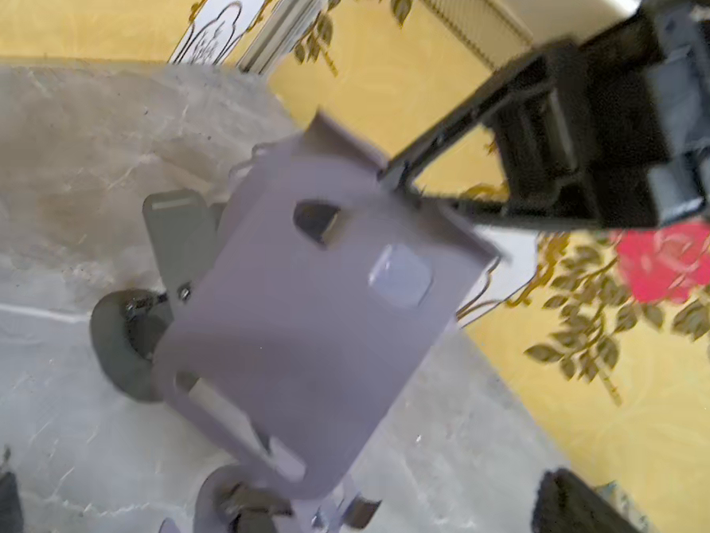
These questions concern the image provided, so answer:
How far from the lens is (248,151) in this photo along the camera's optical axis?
24.47 inches

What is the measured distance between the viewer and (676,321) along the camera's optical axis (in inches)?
28.29

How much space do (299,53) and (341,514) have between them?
25.08 inches

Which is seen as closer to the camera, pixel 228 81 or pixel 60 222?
pixel 60 222

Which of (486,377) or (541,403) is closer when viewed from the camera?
(486,377)

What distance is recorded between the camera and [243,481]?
1.194ft

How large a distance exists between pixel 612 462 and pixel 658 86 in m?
0.723

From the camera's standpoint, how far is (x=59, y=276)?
340 mm

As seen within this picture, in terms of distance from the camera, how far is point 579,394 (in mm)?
778

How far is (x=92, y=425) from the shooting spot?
0.307 m

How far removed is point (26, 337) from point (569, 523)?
12.27 inches

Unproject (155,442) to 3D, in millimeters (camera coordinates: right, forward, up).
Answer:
(-126, 332, -102)

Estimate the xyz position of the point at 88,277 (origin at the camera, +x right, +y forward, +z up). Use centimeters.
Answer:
(-19.0, 35.8, -0.8)

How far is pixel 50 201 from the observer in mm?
369

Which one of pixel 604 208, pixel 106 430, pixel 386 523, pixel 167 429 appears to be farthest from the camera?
pixel 386 523

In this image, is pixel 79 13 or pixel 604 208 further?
pixel 79 13

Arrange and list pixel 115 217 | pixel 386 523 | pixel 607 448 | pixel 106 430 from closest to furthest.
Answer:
1. pixel 106 430
2. pixel 115 217
3. pixel 386 523
4. pixel 607 448

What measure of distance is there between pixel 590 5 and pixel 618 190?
0.064 m

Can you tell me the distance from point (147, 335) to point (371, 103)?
0.514 meters

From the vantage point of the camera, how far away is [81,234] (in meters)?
0.373

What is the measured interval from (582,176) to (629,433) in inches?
26.83

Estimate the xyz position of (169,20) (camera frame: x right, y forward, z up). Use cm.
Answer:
(-22.0, 57.9, 27.3)

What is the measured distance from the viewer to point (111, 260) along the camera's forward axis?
382 millimetres
